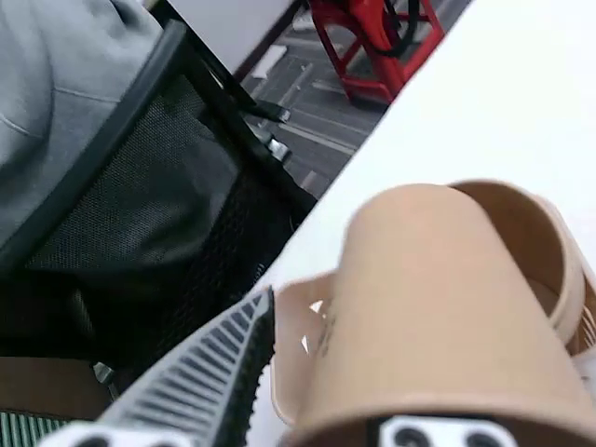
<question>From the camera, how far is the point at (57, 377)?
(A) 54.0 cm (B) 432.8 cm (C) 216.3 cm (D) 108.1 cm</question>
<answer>D</answer>
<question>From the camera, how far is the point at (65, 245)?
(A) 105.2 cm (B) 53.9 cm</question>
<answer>B</answer>
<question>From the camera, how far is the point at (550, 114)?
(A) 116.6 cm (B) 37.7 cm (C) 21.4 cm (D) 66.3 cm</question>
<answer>B</answer>
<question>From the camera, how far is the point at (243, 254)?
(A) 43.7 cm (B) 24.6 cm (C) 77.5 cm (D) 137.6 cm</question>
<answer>C</answer>
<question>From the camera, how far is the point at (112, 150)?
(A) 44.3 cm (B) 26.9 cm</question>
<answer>A</answer>
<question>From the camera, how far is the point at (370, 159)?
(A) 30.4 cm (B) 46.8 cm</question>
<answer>B</answer>
